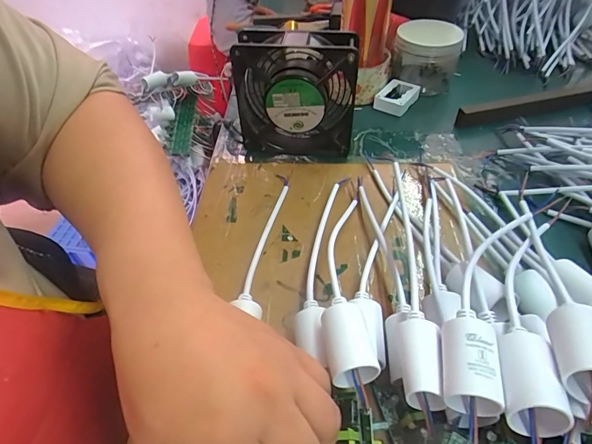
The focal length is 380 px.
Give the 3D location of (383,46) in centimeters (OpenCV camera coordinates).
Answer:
(11.8, -23.7, 50.9)

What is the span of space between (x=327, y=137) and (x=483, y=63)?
0.976 feet

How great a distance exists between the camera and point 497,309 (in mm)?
245

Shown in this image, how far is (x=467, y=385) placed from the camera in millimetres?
185

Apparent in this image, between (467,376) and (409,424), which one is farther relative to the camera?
(409,424)

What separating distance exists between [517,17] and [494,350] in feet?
1.745

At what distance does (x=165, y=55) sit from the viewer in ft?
6.216

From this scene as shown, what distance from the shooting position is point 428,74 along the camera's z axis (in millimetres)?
526

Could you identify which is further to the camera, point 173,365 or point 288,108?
point 288,108

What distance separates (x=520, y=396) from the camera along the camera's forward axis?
0.179 metres

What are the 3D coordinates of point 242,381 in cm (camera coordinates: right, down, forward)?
(-2.5, 7.3, 17.3)

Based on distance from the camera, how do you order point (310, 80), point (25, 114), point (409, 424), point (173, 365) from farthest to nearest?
point (310, 80) → point (25, 114) → point (409, 424) → point (173, 365)

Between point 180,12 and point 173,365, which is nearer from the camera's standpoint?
point 173,365

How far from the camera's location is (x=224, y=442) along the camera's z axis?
157 millimetres

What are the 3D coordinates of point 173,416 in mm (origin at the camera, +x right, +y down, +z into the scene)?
(-53, 85, 164)

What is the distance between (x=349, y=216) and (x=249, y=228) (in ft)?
0.312

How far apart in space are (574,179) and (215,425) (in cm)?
37.7

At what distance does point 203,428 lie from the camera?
6.29 inches

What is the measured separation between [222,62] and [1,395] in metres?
1.288

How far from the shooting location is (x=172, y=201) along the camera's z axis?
272mm

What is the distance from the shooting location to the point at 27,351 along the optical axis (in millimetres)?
205

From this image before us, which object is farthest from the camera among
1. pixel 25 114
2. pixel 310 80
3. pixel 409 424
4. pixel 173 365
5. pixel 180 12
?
pixel 180 12

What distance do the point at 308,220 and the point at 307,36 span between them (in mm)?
174
